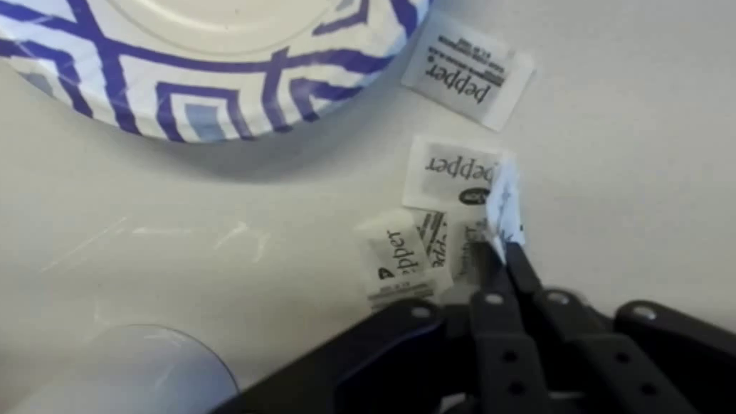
Of the white sachet at (x=506, y=198) and pixel (x=253, y=248), the one with the larger depth is pixel (x=253, y=248).
In this image, the depth of pixel (x=12, y=314) is roughly twenty-three centimetres.
The range from the camera to the flat sachet at (x=453, y=171) is nineteen centimetres.
In this photo, of pixel (x=6, y=344) and the bowl at (x=223, y=22), the more distant one is pixel (x=6, y=344).
The distance separating pixel (x=66, y=277) and the bowl at (x=223, y=22) is roughly thirteen centimetres.
In camera coordinates, pixel (x=66, y=277) has a depth of twenty-two centimetres.
